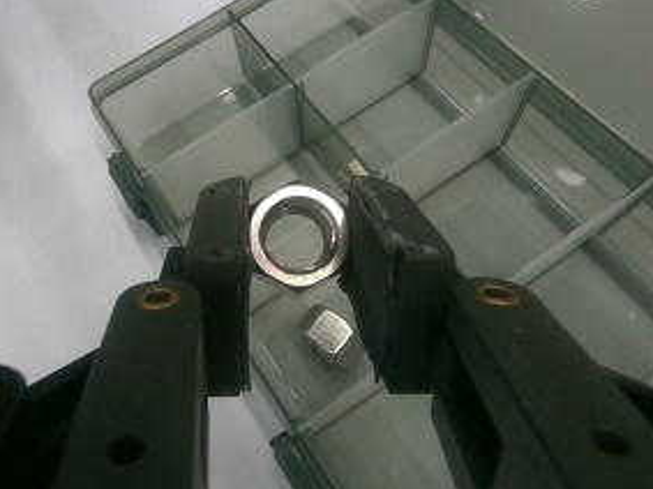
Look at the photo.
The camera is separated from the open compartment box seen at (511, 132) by 7.9 inches.
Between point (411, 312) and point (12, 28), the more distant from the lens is point (12, 28).
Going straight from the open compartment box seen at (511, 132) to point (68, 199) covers 7.3 inches.
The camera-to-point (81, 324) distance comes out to 7.4 inches.
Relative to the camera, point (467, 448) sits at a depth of 2.8 inches.
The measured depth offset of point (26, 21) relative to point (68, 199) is 1.7 inches.
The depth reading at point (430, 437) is 6.7 inches.
